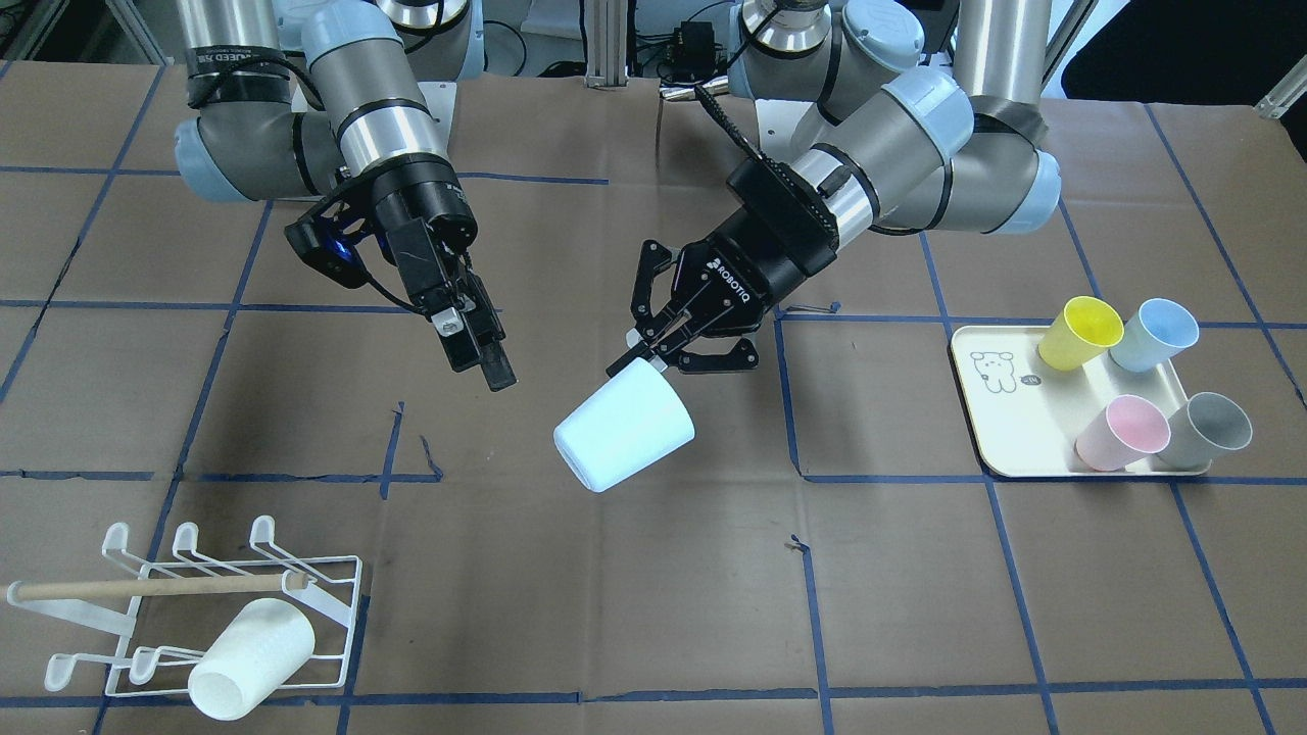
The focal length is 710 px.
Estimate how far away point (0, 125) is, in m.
1.090
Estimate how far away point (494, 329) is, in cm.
58.1
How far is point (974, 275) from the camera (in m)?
1.038
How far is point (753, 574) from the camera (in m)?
0.804
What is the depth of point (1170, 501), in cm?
87.2
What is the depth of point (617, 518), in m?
0.830
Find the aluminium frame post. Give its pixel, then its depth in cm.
(606, 20), 109.2 cm
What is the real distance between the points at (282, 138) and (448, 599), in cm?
48.9
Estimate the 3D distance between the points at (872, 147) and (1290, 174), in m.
1.108
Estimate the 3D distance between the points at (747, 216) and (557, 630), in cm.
49.3
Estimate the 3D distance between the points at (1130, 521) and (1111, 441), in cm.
11.0
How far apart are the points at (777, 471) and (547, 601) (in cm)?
31.0
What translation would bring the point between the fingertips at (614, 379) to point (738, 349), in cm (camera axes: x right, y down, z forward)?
9.3, -2.2, -1.1
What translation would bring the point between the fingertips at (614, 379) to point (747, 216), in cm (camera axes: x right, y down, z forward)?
9.9, -11.9, -1.9
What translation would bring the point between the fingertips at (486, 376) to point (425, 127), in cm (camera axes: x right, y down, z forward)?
-5.2, -19.3, 1.8
